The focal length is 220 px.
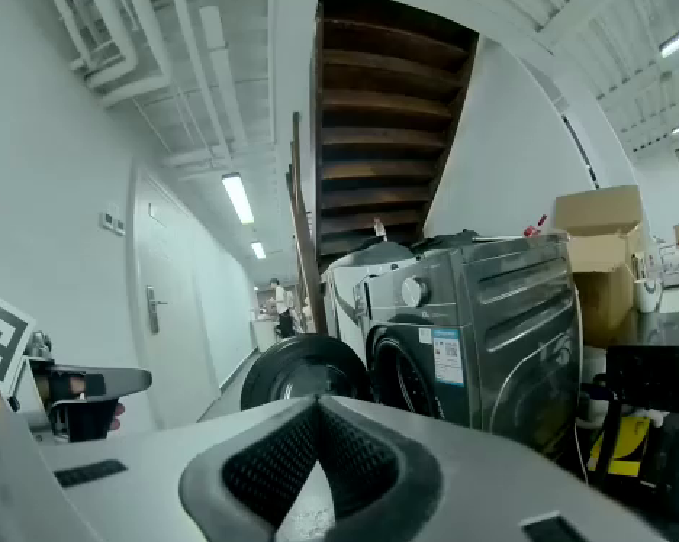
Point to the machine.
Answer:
(501, 335)

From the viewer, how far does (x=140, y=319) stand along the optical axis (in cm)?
109.3

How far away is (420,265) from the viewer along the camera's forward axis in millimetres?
468

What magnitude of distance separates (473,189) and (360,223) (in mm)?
1150

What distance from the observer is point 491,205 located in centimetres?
170.7

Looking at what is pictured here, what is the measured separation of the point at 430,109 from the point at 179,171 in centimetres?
260.1

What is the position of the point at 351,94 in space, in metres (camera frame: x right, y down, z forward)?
(0.123, -1.358, 1.466)

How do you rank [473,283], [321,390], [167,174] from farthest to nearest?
[167,174] > [321,390] > [473,283]

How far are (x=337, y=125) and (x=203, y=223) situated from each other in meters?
2.323

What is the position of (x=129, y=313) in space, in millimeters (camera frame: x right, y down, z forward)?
(-1349, 259, 1039)

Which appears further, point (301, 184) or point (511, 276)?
point (301, 184)

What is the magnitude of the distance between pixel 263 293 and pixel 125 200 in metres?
3.464

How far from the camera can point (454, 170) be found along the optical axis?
1999mm

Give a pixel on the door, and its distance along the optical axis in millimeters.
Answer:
(301, 371), 770 millimeters

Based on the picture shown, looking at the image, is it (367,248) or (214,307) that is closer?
(367,248)

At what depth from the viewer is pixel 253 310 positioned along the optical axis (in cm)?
430.6

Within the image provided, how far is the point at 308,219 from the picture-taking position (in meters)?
2.501

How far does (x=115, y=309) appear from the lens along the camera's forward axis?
0.910 metres

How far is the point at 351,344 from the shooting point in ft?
4.274
